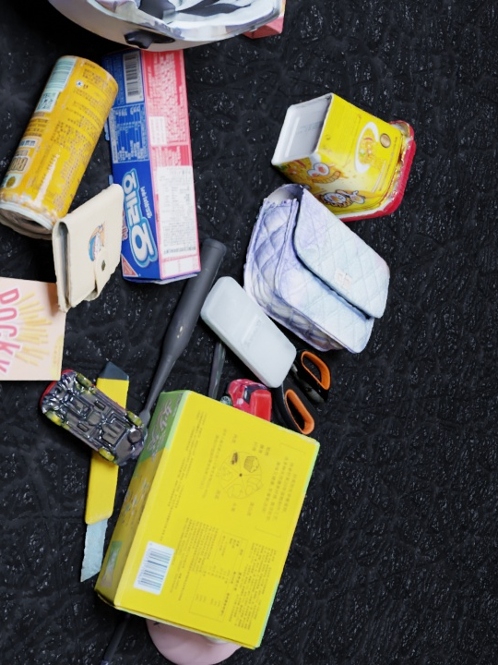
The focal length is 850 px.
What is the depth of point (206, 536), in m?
0.785
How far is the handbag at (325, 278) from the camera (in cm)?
95.1
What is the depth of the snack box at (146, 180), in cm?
77.7
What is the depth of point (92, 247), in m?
0.714
